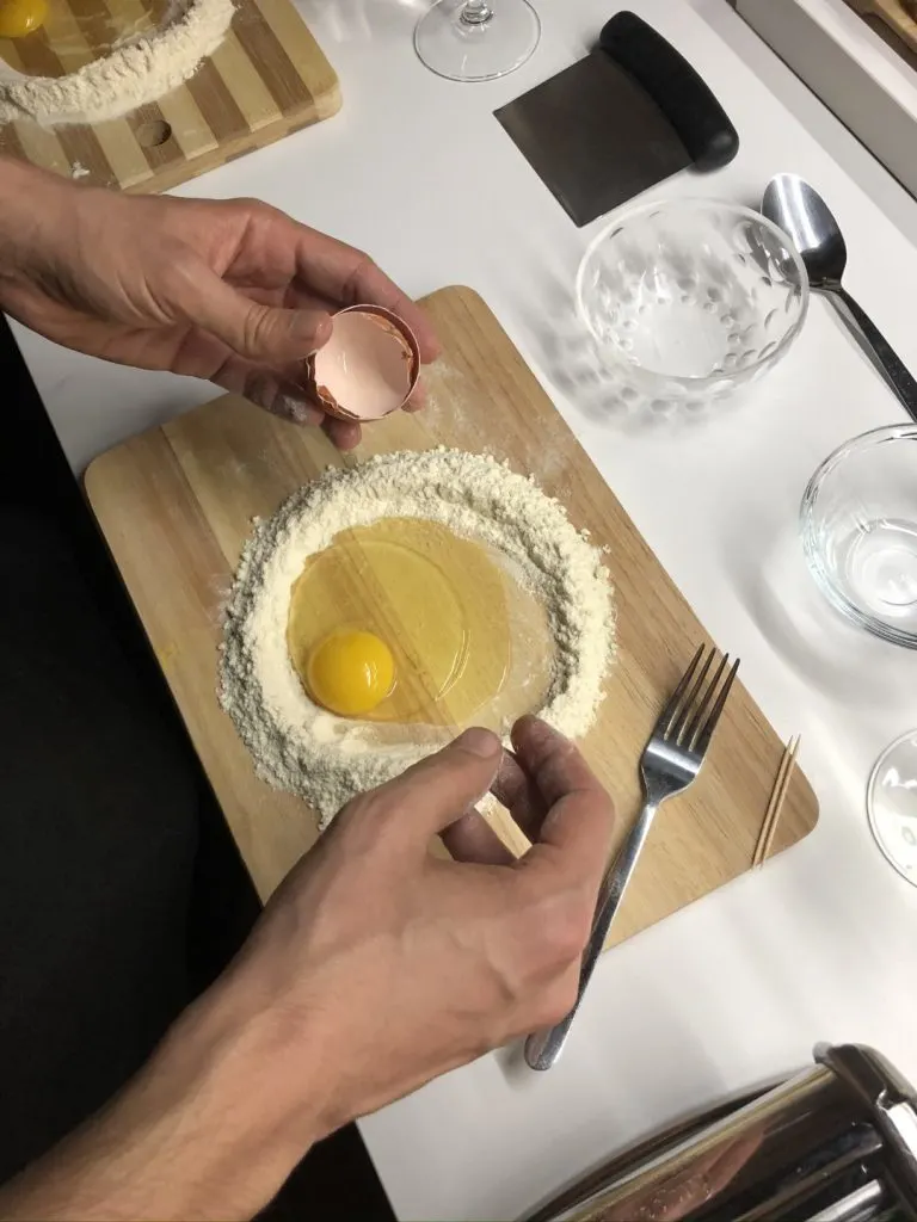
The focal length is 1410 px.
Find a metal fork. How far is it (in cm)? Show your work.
Pixel: (660, 784)
Edge pixels: (536, 1067), (715, 653)
Apparent size = √((715 - 536)² + (1067 - 653)²) = 451 px
Actual size ≈ 17.4 cm
Depth = focal length × actual size / apparent size = 1410 × 17.4 / 451 = 54.4 cm
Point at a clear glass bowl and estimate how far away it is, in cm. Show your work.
Pixel: (691, 300)
Edge pixels: (578, 309), (806, 288)
Apparent size = √((806 - 578)² + (309 - 288)²) = 229 px
Actual size ≈ 10.3 cm
Depth = focal length × actual size / apparent size = 1410 × 10.3 / 229 = 63.4 cm
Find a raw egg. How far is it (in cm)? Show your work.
Pixel: (419, 628)
Edge pixels: (293, 594), (552, 665)
Apparent size = √((552 - 293)² + (665 - 594)²) = 269 px
Actual size ≈ 11.0 cm
Depth = focal length × actual size / apparent size = 1410 × 11.0 / 269 = 57.7 cm
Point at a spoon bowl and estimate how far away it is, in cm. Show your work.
Pixel: (807, 227)
Edge pixels: (776, 176), (838, 284)
Apparent size = √((838 - 776)² + (284 - 176)²) = 125 px
Actual size ≈ 5.5 cm
Depth = focal length × actual size / apparent size = 1410 × 5.5 / 125 = 62.0 cm
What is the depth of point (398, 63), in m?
0.69
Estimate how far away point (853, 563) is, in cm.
59.0
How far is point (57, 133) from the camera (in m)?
0.66
